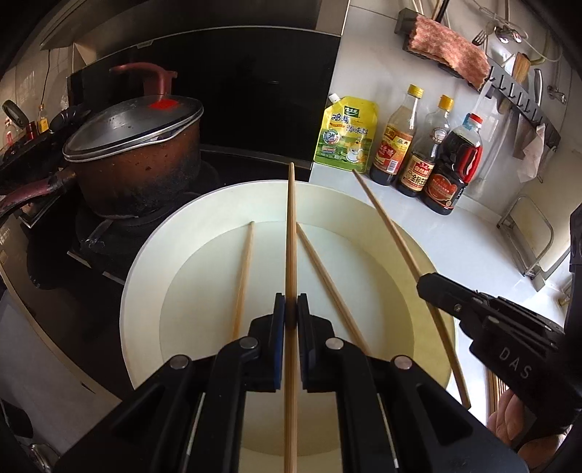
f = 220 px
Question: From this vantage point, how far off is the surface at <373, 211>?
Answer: Approx. 254 mm.

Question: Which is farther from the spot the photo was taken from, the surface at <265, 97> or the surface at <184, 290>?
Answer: The surface at <265, 97>.

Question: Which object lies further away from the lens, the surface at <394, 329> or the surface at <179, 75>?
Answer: The surface at <179, 75>.

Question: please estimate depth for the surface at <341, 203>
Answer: Approx. 269 mm.

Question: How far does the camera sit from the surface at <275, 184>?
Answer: Approx. 254 mm.

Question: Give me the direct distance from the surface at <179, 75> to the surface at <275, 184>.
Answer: Approx. 393 mm.

